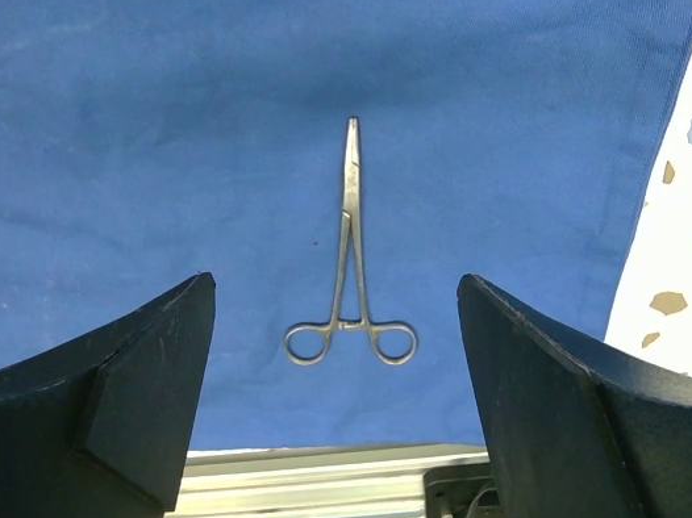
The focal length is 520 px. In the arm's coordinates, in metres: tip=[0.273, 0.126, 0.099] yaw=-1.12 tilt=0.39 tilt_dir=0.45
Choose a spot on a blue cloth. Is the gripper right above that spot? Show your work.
Blue cloth: pixel (141, 75)
Where the gripper would land: (338, 175)
Gap right in the picture ≈ -0.075 m
Gap up in the picture ≈ 0.044 m
Picture right, in the arm's axes = (cos(yaw), sin(yaw)) = (cos(-1.12), sin(-1.12)) = (0.436, -0.900)
Picture up, in the arm's axes = (-sin(yaw), cos(yaw)) = (0.900, 0.436)
Move = gap right × picture right + gap up × picture up = -0.075 × (0.436, -0.900) + 0.044 × (0.900, 0.436) = (0.007, 0.087) m
Goal = tip + move = (0.273, 0.126) + (0.007, 0.087) = (0.280, 0.213) m
Distance to move = √(0.007² + 0.087²) = 0.087 m
Lined up (within 0.02 m)? 0.087 ≥ 0.02, so no
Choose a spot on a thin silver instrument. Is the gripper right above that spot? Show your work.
Thin silver instrument: pixel (351, 229)
Where the gripper would land: (338, 175)
Gap right in the picture ≈ 0.005 m
Gap up in the picture ≈ -0.028 m
Picture right, in the arm's axes = (cos(yaw), sin(yaw)) = (cos(-1.12), sin(-1.12)) = (0.436, -0.900)
Picture up, in the arm's axes = (-sin(yaw), cos(yaw)) = (0.900, 0.436)
Move = gap right × picture right + gap up × picture up = 0.005 × (0.436, -0.900) + (-0.028) × (0.900, 0.436) = (-0.023, -0.017) m
Goal = tip + move = (0.273, 0.126) + (-0.023, -0.017) = (0.250, 0.109) m
Distance to move = √((-0.023)² + (-0.017)²) = 0.029 m
Lined up (within 0.02 m)? 0.029 ≥ 0.02, so no
